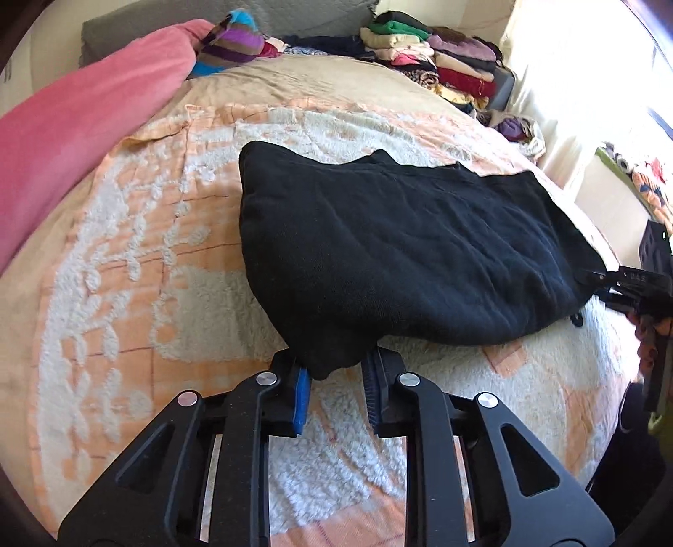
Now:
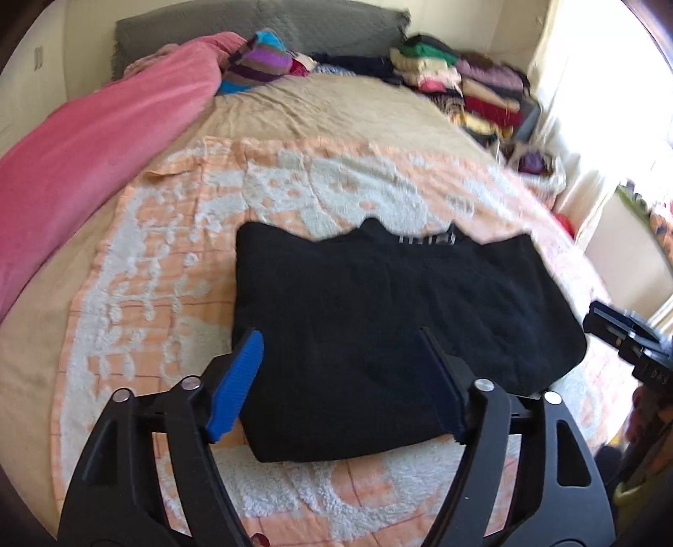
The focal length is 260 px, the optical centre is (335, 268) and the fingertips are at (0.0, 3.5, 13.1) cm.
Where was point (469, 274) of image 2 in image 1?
[480, 198]
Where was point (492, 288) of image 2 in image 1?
[504, 212]
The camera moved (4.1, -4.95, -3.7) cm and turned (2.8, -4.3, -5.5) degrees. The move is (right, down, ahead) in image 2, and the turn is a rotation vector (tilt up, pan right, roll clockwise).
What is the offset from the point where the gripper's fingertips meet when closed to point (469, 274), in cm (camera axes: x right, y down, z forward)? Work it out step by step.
In image 1: (480, 198)
Lens distortion: too large to triangulate
Depth by eye ≈ 28.1 cm
Right of the camera ≈ 16.0 cm
Down from the camera ≈ 0.7 cm
From the fingertips = (right, down, depth) − fingertips = (16.0, 0.7, 28.1) − (0.0, 3.5, 13.1) = (16.0, -2.8, 15.0) cm
Between the fingers? no
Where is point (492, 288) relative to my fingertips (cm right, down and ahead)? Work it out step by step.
In image 1: (504, 212)
Lens distortion: too large to triangulate
Depth by eye ≈ 26.8 cm
Right of the camera ≈ 18.6 cm
Down from the camera ≈ 2.4 cm
From the fingertips = (right, down, depth) − fingertips = (18.6, 2.4, 26.8) − (0.0, 3.5, 13.1) = (18.6, -1.1, 13.7) cm
Between the fingers? no
